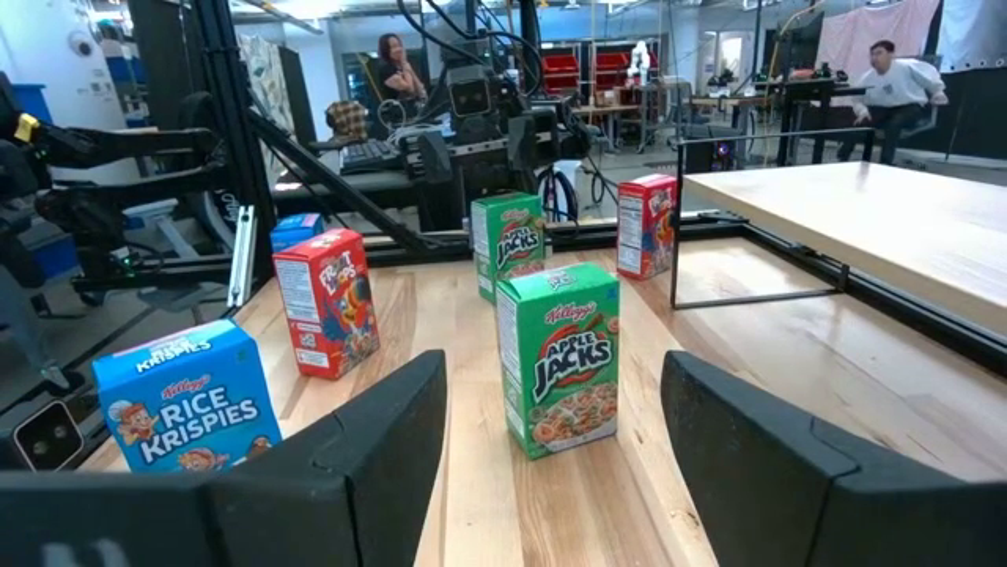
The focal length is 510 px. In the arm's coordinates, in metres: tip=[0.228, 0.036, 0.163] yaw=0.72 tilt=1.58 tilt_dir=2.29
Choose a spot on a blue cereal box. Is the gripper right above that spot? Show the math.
Blue cereal box: at (183, 394)
Going straight down, the gripper lands: below the image
Offset right in the image ≈ -0.189 m
Offset up in the image ≈ 0.132 m
Image right, in the arm's axes = (cos(yaw), sin(yaw)) = (cos(0.72), sin(0.72)) = (0.752, 0.659)
Image up, in the arm's axes = (-sin(yaw), cos(yaw)) = (-0.659, 0.752)
Move = offset right × image right + offset up × image up = -0.189 × (0.752, 0.659) + 0.132 × (-0.659, 0.752) = (-0.229, -0.025) m
New position = tip + move = (0.228, 0.036) + (-0.229, -0.025) = (-0.001, 0.011) m
Length of the move = √((-0.229)² + (-0.025)²) = 0.230 m
Lined up (within 0.02 m)? 0.230 ≥ 0.02, so no
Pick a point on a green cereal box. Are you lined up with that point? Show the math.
Green cereal box: at (557, 304)
Going straight down, the gripper lands: below the image
Offset right in the image ≈ 0.013 m
Offset up in the image ≈ 0.198 m
Image right, in the arm's axes = (cos(yaw), sin(yaw)) = (cos(0.72), sin(0.72)) = (0.752, 0.659)
Image up, in the arm's axes = (-sin(yaw), cos(yaw)) = (-0.659, 0.752)
Move = offset right × image right + offset up × image up = 0.013 × (0.752, 0.659) + 0.198 × (-0.659, 0.752) = (-0.121, 0.157) m
New position = tip + move = (0.228, 0.036) + (-0.121, 0.157) = (0.107, 0.193) m
Length of the move = √((-0.121)² + 0.157²) = 0.198 m
Lined up (within 0.02 m)? 0.198 ≥ 0.02, so no
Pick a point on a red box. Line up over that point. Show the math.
Red box: at (323, 281)
Going straight down, the gripper lands: below the image
Offset right in the image ≈ -0.180 m
Offset up in the image ≈ 0.318 m
Image right, in the arm's axes = (cos(yaw), sin(yaw)) = (cos(0.72), sin(0.72)) = (0.752, 0.659)
Image up, in the arm's axes = (-sin(yaw), cos(yaw)) = (-0.659, 0.752)
Move = offset right × image right + offset up × image up = -0.180 × (0.752, 0.659) + 0.318 × (-0.659, 0.752) = (-0.345, 0.121) m
New position = tip + move = (0.228, 0.036) + (-0.345, 0.121) = (-0.117, 0.157) m
Length of the move = √((-0.345)² + 0.121²) = 0.366 m
Lined up before the move (within 0.02 m)? 0.366 ≥ 0.02, so no
